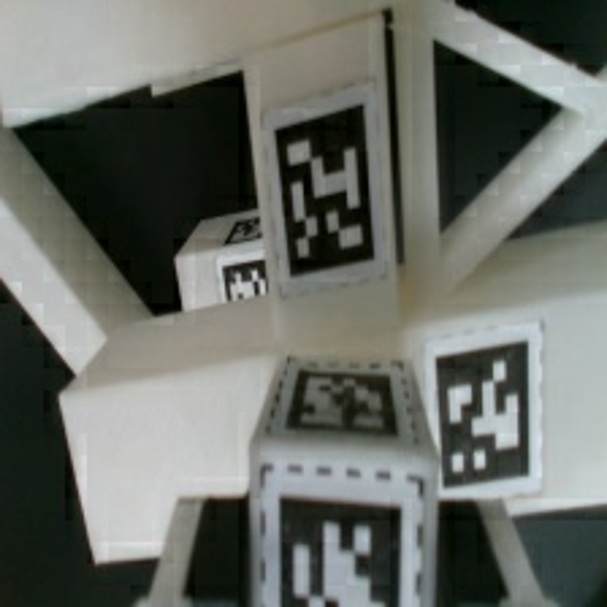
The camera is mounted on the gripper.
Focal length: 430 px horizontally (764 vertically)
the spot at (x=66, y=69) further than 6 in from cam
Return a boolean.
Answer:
false
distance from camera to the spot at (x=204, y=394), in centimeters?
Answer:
The depth of the spot at (x=204, y=394) is 11.2 cm.
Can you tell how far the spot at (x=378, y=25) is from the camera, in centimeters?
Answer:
The spot at (x=378, y=25) lies at roughly 9.1 cm from the camera.
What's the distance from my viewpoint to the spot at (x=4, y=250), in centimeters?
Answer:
Seen from the camera, the spot at (x=4, y=250) lies at a depth of 19.6 cm.
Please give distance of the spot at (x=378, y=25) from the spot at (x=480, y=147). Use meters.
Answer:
Between the spot at (x=378, y=25) and the spot at (x=480, y=147), the distance is 0.110 m.
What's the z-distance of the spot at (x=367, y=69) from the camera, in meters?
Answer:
The estimated depth of the spot at (x=367, y=69) from the camera is 0.093 m.
